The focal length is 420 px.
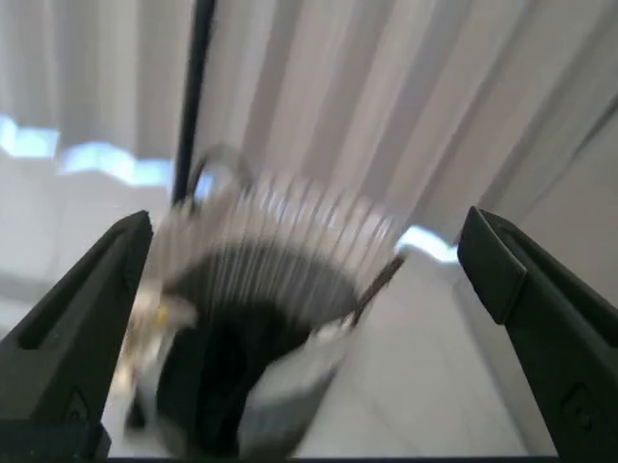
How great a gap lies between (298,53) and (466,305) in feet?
3.083

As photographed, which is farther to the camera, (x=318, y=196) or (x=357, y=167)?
(x=357, y=167)

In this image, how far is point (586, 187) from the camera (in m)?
1.145

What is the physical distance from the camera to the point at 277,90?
46.79 inches

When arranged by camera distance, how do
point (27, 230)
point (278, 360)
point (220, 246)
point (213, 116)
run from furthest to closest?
point (213, 116), point (27, 230), point (220, 246), point (278, 360)

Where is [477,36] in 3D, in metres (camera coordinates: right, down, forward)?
(0.419, -0.490, 1.073)

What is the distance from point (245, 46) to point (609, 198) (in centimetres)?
99.2

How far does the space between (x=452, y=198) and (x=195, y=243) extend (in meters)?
0.950

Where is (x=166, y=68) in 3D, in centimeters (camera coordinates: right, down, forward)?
(-39.9, -45.6, 112.9)

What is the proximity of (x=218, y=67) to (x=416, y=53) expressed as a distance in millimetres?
528

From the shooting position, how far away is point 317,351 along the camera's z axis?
516 millimetres

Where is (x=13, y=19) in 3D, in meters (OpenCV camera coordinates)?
(-0.785, -0.564, 1.031)

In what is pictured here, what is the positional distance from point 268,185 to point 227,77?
525mm

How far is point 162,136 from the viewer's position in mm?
1264

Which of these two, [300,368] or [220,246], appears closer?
[300,368]

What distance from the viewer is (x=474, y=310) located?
135.1 centimetres

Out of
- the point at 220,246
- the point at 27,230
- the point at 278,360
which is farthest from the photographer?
the point at 27,230

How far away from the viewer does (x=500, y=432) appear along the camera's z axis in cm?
105.8

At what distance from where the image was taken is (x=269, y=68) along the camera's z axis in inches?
44.70

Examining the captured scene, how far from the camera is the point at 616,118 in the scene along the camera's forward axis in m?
1.134

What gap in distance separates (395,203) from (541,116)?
1.550 ft

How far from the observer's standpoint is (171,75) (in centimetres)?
113.7
